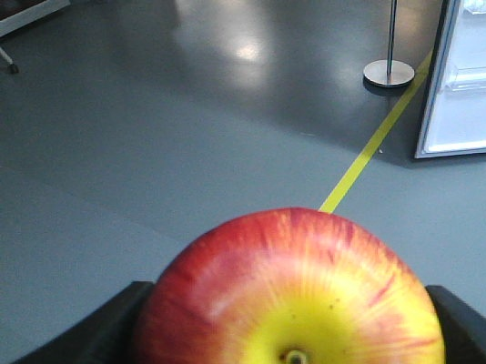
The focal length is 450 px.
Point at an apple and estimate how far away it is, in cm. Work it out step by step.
Pixel: (288, 327)
Opposite edges: (136, 322), (438, 322)
Size in pixels = 438 − 136 = 302 px
Actual size ≈ 6.7 cm
Distance from the camera = focal length × actual size / size in pixels = 450 × 6.7 / 302 = 10.0 cm
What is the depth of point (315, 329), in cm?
9.5
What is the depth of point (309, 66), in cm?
258.9
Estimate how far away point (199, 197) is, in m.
1.830
